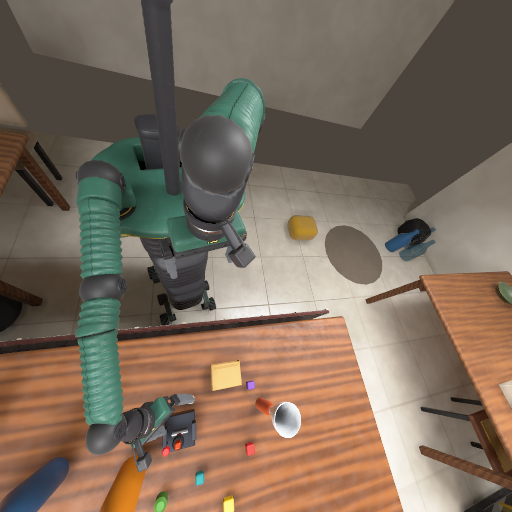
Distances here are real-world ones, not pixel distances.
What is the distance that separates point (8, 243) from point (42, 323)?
31.26 inches

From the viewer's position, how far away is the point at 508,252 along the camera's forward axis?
2.361 m

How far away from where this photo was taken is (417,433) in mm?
1992

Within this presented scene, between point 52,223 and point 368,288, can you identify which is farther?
point 368,288

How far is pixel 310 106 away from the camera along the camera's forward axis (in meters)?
3.961

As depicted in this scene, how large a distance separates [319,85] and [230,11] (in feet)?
5.714

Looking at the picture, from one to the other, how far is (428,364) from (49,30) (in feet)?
20.382

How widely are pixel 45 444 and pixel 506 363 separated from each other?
294.3 centimetres

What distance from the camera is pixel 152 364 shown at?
898 millimetres

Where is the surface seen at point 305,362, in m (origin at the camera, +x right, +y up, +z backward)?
(0.258, -0.556, -1.081)

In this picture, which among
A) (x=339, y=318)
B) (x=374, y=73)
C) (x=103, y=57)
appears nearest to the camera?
(x=339, y=318)

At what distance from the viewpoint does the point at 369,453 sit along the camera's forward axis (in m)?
0.977

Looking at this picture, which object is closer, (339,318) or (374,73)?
(339,318)

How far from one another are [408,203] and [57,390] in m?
4.816

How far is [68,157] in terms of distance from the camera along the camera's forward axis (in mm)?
2267

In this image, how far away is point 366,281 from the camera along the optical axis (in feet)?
8.699

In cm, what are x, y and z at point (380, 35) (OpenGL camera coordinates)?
(189.9, 336.3, -315.9)

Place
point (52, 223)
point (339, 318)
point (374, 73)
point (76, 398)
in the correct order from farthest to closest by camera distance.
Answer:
point (374, 73) > point (52, 223) > point (339, 318) > point (76, 398)

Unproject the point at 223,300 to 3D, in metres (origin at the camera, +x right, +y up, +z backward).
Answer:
(-0.321, -0.439, -2.043)

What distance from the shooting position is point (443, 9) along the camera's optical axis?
9.823 ft

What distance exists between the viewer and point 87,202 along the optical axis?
51.6cm

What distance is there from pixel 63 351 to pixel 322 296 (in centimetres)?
218.1

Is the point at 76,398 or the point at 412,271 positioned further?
the point at 412,271
